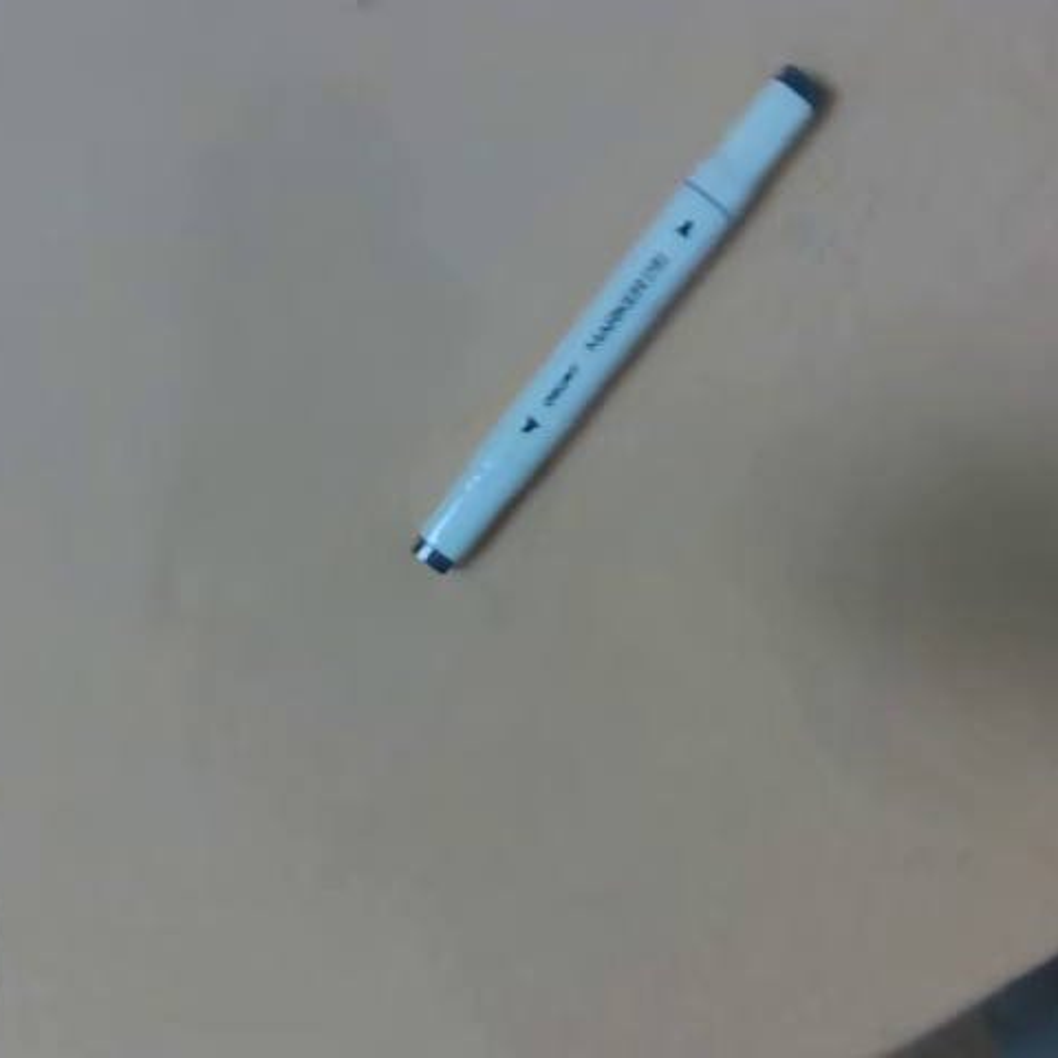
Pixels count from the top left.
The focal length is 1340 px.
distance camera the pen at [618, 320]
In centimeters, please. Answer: 33.1 centimeters.
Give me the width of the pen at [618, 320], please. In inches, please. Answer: 0.6 inches.
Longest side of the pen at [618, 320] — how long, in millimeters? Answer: 152 millimeters.
